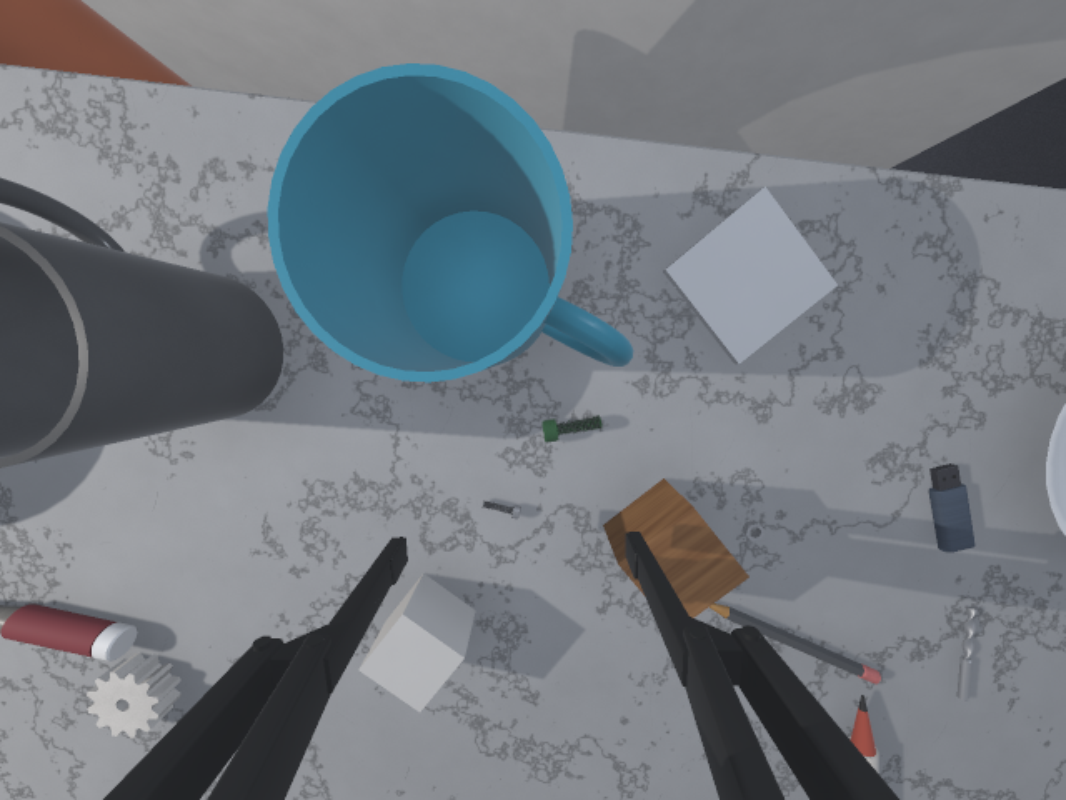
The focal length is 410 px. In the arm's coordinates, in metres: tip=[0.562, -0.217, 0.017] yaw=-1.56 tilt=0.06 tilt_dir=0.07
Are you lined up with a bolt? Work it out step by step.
Bolt: at (503, 509)
Spot straight below the gripper: (520, 499)
Error right in the picture ≈ -0.009 m
Error up in the picture ≈ -0.003 m
Picture right, in the arm's axes = (cos(yaw), sin(yaw)) = (cos(-1.56), sin(-1.56)) = (0.011, -1.000)
Picture up, in the arm's axes = (-sin(yaw), cos(yaw)) = (1.000, 0.011)
Move = error right · picture right + error up · picture up = -0.009 · (0.011, -1.000) + (-0.003) · (1.000, 0.011) = (-0.003, 0.009) m
Target = tip + move = (0.562, -0.217) + (-0.003, 0.009) = (0.559, -0.208) m
Length of the move = √((-0.003)² + 0.009²) = 0.009 m
Lined up (within 0.02 m)? 0.009 < 0.02, so yes
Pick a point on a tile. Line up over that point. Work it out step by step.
Tile: at (750, 277)
Spot straight below the gripper: (520, 499)
Error right in the picture ≈ 0.124 m
Error up in the picture ≈ 0.121 m
Picture right, in the arm's axes = (cos(yaw), sin(yaw)) = (cos(-1.56), sin(-1.56)) = (0.011, -1.000)
Picture up, in the arm's axes = (-sin(yaw), cos(yaw)) = (1.000, 0.011)
Move = error right · picture right + error up · picture up = 0.124 · (0.011, -1.000) + 0.121 · (1.000, 0.011) = (0.122, -0.123) m
Target = tip + move = (0.562, -0.217) + (0.122, -0.123) = (0.684, -0.340) m
Length of the move = √(0.122² + (-0.123)²) = 0.173 m
Already lined up (within 0.02 m)? 0.173 ≥ 0.02, so no
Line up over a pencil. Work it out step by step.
Pencil: at (798, 644)
Spot straight below the gripper: (520, 499)
Error right in the picture ≈ 0.159 m
Error up in the picture ≈ -0.088 m
Picture right, in the arm's axes = (cos(yaw), sin(yaw)) = (cos(-1.56), sin(-1.56)) = (0.011, -1.000)
Picture up, in the arm's axes = (-sin(yaw), cos(yaw)) = (1.000, 0.011)
Move = error right · picture right + error up · picture up = 0.159 · (0.011, -1.000) + (-0.088) · (1.000, 0.011) = (-0.086, -0.160) m
Target = tip + move = (0.562, -0.217) + (-0.086, -0.160) = (0.476, -0.377) m
Length of the move = √((-0.086)² + (-0.160)²) = 0.182 m
Already lined up (within 0.02 m)? 0.182 ≥ 0.02, so no
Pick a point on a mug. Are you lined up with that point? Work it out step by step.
Mug: at (427, 227)
Spot straight below the gripper: (520, 499)
Error right in the picture ≈ -0.044 m
Error up in the picture ≈ 0.150 m
Picture right, in the arm's axes = (cos(yaw), sin(yaw)) = (cos(-1.56), sin(-1.56)) = (0.011, -1.000)
Picture up, in the arm's axes = (-sin(yaw), cos(yaw)) = (1.000, 0.011)
Move = error right · picture right + error up · picture up = -0.044 · (0.011, -1.000) + 0.150 · (1.000, 0.011) = (0.150, 0.046) m
Target = tip + move = (0.562, -0.217) + (0.150, 0.046) = (0.712, -0.171) m
Length of the move = √(0.150² + 0.046²) = 0.157 m
Lined up (within 0.02 m)? 0.157 ≥ 0.02, so no
